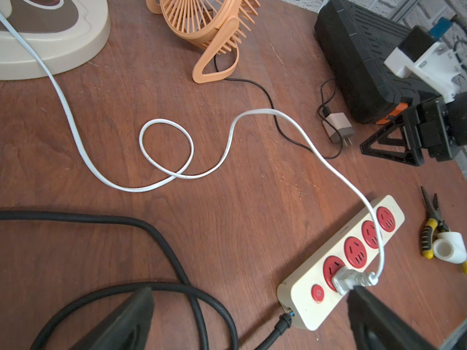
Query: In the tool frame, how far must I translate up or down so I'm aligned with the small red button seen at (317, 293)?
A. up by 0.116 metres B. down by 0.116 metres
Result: B
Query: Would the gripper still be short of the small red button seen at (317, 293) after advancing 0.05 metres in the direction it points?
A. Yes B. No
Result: A
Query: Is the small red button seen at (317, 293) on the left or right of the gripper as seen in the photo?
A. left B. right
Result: B
